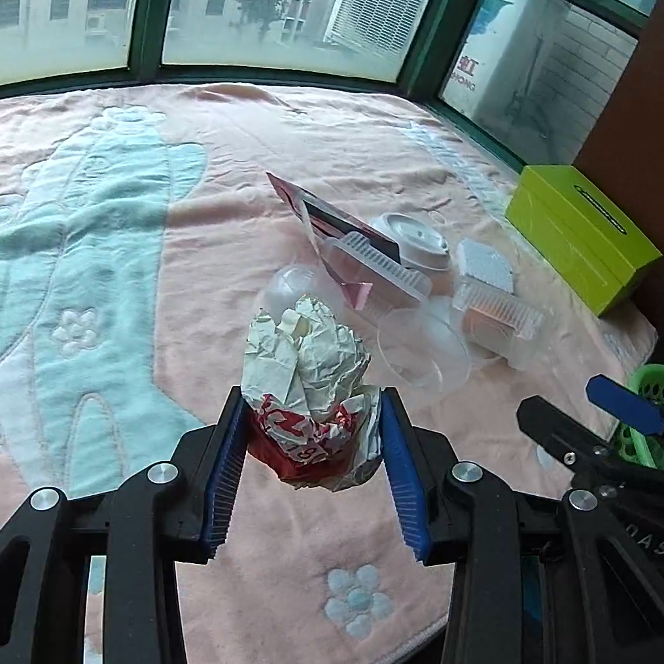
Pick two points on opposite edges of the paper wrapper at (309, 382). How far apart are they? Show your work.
Actual size ≈ 5.9 cm
Edges: (299, 300), (322, 485)
Apparent size = √((322 - 299)² + (485 - 300)²) = 186 px
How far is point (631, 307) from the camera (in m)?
0.455
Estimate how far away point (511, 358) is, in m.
0.280
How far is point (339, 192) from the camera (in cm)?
43.8
